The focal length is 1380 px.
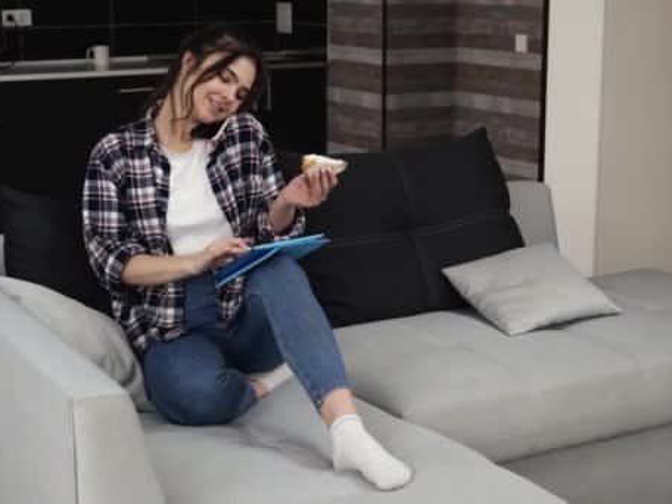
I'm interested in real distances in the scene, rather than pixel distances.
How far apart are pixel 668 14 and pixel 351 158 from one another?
69.2 inches

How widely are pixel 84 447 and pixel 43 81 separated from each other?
4135 millimetres

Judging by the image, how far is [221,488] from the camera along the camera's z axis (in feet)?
8.11

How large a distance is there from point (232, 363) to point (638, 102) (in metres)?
2.44

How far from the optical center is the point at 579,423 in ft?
10.4

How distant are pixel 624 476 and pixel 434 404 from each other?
586 millimetres

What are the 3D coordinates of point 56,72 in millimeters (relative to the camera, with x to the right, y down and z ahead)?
(-1236, -793, 6117)

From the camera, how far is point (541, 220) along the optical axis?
4.00 metres

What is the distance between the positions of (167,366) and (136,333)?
0.64 feet

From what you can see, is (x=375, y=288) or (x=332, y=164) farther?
(x=375, y=288)

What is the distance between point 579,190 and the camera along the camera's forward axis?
196 inches

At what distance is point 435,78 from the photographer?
5971 mm

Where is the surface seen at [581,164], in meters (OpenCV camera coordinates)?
(0.89, -0.32, 4.96)

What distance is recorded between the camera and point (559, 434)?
3.13m

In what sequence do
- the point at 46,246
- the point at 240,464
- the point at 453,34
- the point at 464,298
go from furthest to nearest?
the point at 453,34, the point at 464,298, the point at 46,246, the point at 240,464

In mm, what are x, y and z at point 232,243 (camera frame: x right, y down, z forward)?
(-206, -16, 2738)

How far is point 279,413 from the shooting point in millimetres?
2873

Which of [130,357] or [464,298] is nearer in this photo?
[130,357]

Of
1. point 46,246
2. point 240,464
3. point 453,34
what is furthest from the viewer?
point 453,34

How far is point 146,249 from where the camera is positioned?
2.96 metres

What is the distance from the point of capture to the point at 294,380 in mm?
3051

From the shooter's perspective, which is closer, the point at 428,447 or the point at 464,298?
the point at 428,447

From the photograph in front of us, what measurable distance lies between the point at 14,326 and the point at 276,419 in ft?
1.96
